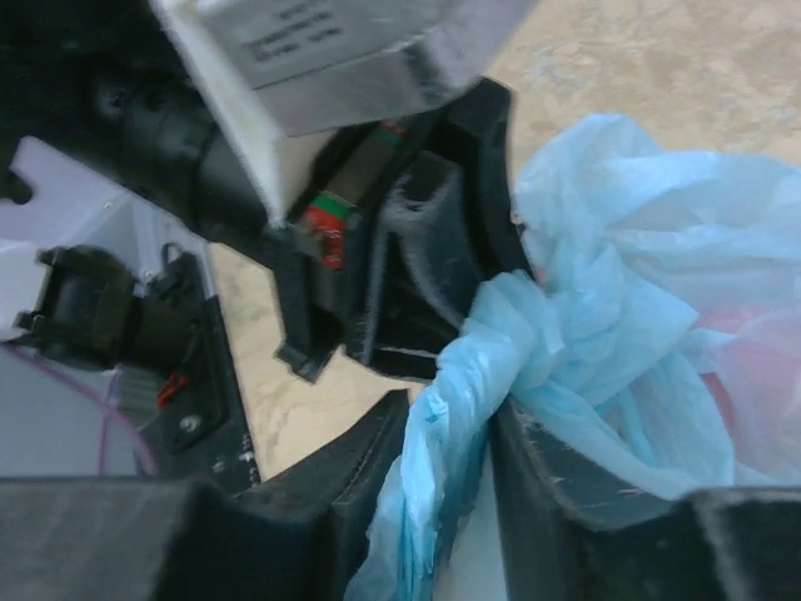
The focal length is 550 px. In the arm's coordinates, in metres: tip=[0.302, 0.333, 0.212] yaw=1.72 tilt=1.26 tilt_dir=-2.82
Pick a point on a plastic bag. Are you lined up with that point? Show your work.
Plastic bag: pixel (697, 349)
Spot straight below the gripper: (609, 474)
Offset right in the image ≈ 0.060 m
Offset up in the image ≈ 0.032 m
Image right, in the arm's axes = (cos(yaw), sin(yaw)) = (cos(1.72), sin(1.72)) = (-0.149, 0.989)
Image up, in the arm's axes = (-sin(yaw), cos(yaw)) = (-0.989, -0.149)
Move = offset right * image right + offset up * image up = 0.060 * (-0.149, 0.989) + 0.032 * (-0.989, -0.149) = (-0.041, 0.055) m
New position = tip + move = (0.302, 0.333) + (-0.041, 0.055) = (0.261, 0.388) m
Length of the move = sqrt((-0.041)^2 + 0.055^2) = 0.069 m
Lined up (within 0.02 m)? 0.069 >= 0.02, so no
